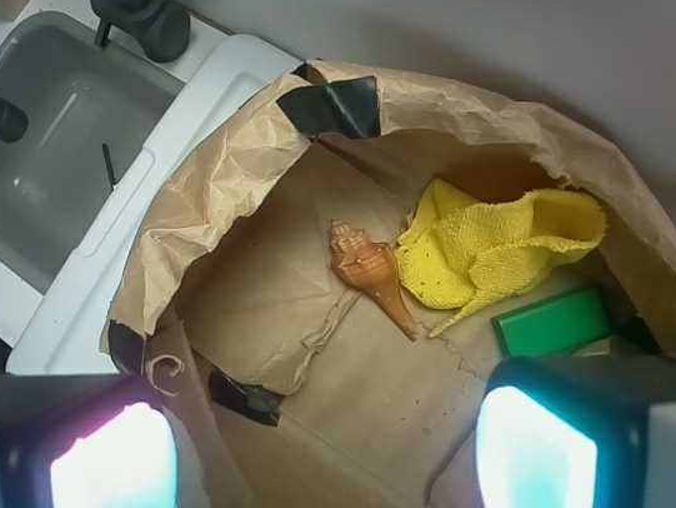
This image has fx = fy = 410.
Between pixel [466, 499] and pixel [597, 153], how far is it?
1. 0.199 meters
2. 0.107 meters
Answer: 1.
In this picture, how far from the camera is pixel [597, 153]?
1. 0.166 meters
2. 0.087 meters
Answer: 1.
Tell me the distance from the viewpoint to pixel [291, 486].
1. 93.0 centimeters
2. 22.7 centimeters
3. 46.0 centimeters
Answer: 2.
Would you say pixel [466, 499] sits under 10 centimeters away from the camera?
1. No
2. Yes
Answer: 1.
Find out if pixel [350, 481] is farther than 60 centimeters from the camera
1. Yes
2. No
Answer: 2.
